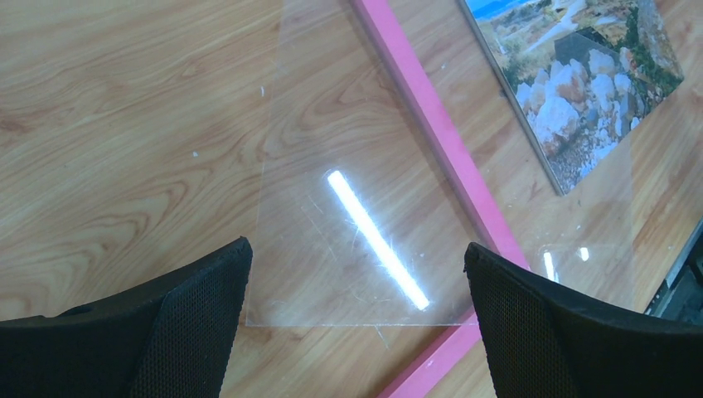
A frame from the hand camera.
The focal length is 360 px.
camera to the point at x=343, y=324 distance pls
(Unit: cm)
25.9 cm
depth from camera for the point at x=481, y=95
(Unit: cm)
33.2 cm
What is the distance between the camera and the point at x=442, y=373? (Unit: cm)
26.5 cm
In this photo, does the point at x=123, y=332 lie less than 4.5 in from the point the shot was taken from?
Yes
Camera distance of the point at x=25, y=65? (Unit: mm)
200 mm
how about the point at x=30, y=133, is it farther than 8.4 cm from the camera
Yes
